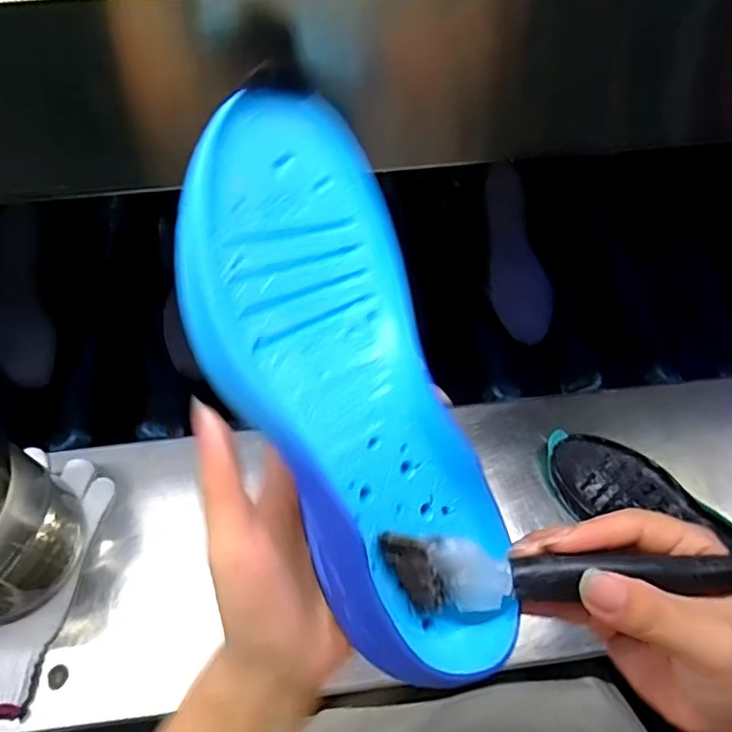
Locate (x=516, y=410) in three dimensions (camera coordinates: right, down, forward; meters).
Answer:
(0.150, 0.045, 0.576)

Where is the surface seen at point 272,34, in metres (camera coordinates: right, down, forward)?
(-0.041, -0.145, 0.253)

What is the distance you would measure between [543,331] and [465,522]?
0.47 metres

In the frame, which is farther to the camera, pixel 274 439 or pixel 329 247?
pixel 329 247

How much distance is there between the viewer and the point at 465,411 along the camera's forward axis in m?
0.57

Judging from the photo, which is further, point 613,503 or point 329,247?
point 613,503

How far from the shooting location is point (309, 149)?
0.24m

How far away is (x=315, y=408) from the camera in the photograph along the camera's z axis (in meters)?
0.23

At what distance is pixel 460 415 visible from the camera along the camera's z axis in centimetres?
57.6

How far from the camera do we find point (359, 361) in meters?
0.25

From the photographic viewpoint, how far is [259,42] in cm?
25.3

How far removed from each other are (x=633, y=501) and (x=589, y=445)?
0.06 meters

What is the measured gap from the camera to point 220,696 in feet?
0.75

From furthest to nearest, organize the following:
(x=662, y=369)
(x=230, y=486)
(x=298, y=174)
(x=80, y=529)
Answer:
(x=662, y=369), (x=80, y=529), (x=298, y=174), (x=230, y=486)

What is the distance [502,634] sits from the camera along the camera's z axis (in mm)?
233

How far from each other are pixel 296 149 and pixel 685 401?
476 millimetres

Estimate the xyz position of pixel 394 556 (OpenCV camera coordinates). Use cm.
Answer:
(1.1, 7.4, 22.4)

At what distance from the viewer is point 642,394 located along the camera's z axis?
56.1 centimetres

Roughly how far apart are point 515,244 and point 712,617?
1.702 feet

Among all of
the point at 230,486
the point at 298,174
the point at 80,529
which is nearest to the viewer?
the point at 230,486

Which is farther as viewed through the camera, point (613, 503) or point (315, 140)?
point (613, 503)

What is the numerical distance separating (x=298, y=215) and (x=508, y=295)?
468 mm

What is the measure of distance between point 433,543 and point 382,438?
4.7cm
